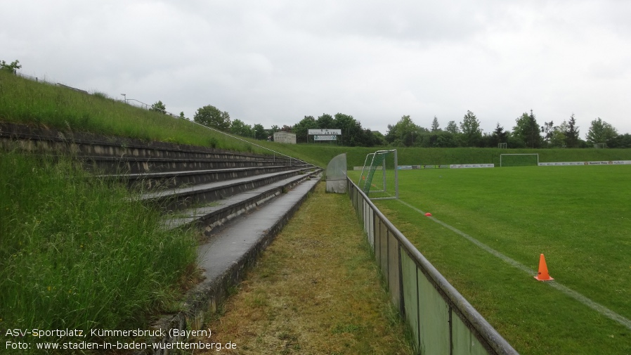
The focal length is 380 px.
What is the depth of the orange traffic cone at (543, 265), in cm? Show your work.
Endpoints: (540, 253), (551, 280)
True size ≈ 37.0 cm
Size in pixels = √((551 − 540)² + (280 − 253)²) = 29 px
Depth = focal length × true size / size in pixels = 380 × 37.0 / 29 = 484.8 cm
